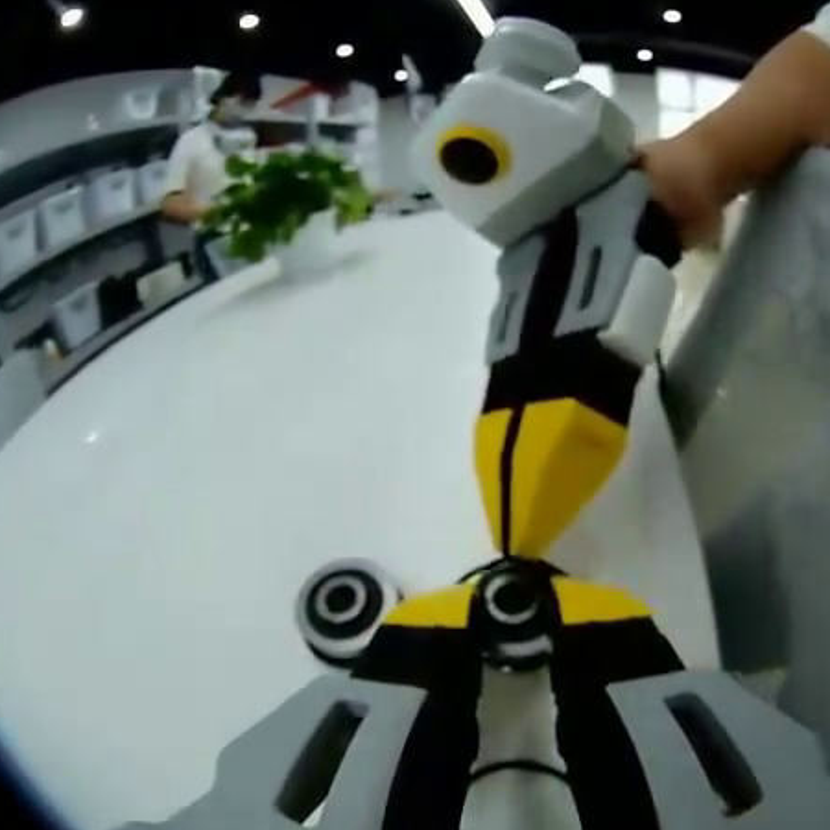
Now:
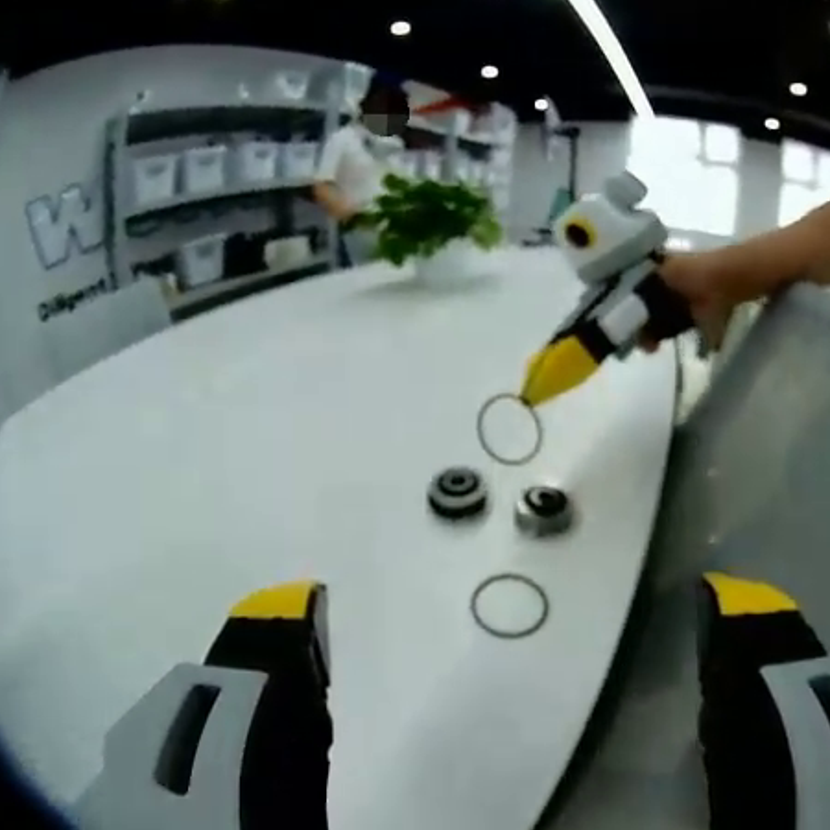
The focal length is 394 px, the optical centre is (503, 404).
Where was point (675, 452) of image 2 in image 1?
[671, 422]
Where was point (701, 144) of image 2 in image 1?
hidden
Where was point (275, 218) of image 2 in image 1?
[145, 251]
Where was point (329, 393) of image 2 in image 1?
[170, 452]
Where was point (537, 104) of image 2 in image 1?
[397, 75]
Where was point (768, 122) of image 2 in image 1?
[640, 54]
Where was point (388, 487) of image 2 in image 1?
[246, 613]
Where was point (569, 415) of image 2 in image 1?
hidden
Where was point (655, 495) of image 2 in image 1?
[683, 511]
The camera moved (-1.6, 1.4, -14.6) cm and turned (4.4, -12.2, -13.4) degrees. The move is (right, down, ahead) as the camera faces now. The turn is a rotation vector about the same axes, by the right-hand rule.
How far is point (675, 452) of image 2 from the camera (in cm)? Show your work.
Match in image 1: (671, 422)
Lens distortion: too large to triangulate
Depth by eye: about 36.4 cm
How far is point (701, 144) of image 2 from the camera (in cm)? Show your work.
Match in image 1: hidden, so can't triangulate
Depth by eye: about 366.1 cm
